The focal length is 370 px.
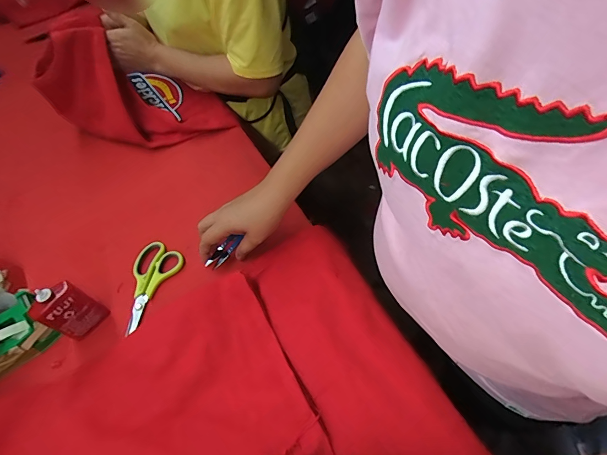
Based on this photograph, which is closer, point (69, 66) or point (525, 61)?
point (525, 61)

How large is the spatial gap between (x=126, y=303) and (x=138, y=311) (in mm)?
35

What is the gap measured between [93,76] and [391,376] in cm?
73.3

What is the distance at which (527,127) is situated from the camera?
178 mm

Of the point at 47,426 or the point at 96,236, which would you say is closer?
the point at 47,426

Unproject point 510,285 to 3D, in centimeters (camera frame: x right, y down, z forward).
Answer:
(12.6, 3.5, 22.4)

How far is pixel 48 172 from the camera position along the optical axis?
0.687 metres

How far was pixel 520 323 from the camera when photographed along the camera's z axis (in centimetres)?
23.9

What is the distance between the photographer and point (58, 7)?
1.084 m

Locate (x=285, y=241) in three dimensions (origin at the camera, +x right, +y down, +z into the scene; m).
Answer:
(-0.029, 0.022, 0.576)

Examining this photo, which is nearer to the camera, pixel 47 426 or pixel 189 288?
pixel 47 426

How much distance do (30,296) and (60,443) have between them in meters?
0.209

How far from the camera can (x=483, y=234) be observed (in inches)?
8.71

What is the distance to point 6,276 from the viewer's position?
0.542 m

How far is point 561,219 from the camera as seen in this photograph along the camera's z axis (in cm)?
18.0

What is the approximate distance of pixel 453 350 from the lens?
0.369 meters

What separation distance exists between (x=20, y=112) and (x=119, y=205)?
347 mm

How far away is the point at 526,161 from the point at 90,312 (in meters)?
0.546

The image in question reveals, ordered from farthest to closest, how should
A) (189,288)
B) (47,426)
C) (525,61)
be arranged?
(189,288) → (47,426) → (525,61)

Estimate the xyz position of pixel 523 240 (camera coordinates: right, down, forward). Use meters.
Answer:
(0.120, 0.007, 0.201)

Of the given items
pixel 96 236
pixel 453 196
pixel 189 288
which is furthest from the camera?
pixel 96 236

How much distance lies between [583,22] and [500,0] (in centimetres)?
3.7

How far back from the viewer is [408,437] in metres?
0.420
